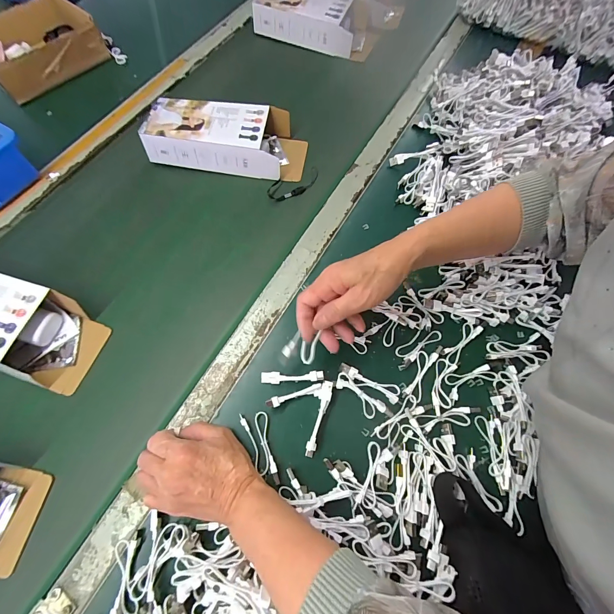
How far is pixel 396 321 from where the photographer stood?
0.399 m

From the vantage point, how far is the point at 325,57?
64.9 centimetres

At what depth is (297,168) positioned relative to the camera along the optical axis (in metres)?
0.524

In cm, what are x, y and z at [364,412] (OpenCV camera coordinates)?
(6.8, 12.4, 36.6)

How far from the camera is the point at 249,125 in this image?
49.7 cm

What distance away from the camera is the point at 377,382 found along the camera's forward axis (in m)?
0.375

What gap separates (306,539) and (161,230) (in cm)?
46.1

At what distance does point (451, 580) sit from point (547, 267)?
15.49 inches

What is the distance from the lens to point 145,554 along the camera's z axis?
30.9cm

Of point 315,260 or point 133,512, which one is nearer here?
point 133,512

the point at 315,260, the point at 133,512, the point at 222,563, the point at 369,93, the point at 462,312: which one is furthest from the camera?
the point at 369,93

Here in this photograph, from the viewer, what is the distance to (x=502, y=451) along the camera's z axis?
1.116ft

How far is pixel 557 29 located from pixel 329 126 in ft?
1.544

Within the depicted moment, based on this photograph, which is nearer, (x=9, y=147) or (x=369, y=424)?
(x=369, y=424)

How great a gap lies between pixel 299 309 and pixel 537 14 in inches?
30.03

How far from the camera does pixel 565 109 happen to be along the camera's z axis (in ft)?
1.616

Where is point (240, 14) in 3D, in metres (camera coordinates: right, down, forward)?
(-0.143, -0.626, 0.665)

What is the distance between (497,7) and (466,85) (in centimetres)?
27.0

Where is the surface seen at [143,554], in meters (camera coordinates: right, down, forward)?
(-0.163, 0.247, 0.310)

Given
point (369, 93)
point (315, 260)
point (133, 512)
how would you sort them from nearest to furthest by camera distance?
1. point (133, 512)
2. point (315, 260)
3. point (369, 93)

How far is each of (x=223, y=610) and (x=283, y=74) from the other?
898 millimetres

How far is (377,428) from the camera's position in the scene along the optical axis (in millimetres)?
352

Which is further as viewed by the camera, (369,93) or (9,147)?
(369,93)
